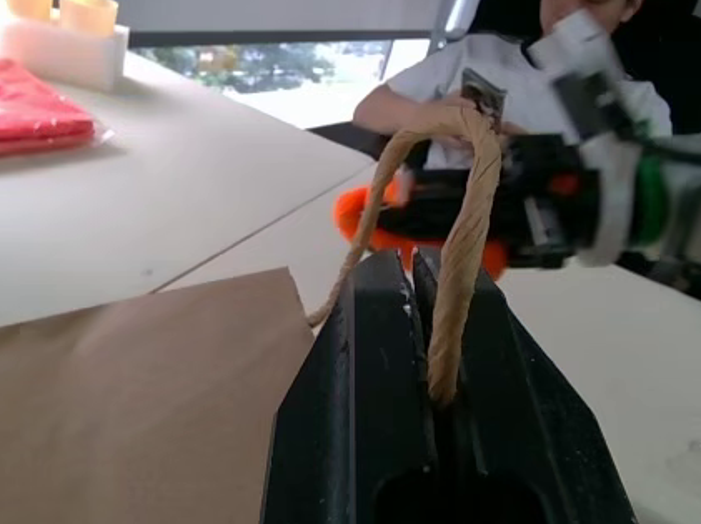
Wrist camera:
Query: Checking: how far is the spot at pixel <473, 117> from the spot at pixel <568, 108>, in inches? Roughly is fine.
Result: Approximately 11 in.
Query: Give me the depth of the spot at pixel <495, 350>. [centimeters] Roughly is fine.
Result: Estimated at 7 cm.
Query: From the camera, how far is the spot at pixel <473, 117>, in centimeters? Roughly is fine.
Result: I'd estimate 8 cm.
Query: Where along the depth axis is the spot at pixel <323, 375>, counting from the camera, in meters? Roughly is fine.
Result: Estimated at 0.07 m.
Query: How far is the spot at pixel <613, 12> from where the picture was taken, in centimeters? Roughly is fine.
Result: I'd say 103 cm.
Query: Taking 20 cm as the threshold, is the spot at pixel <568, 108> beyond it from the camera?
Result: Yep
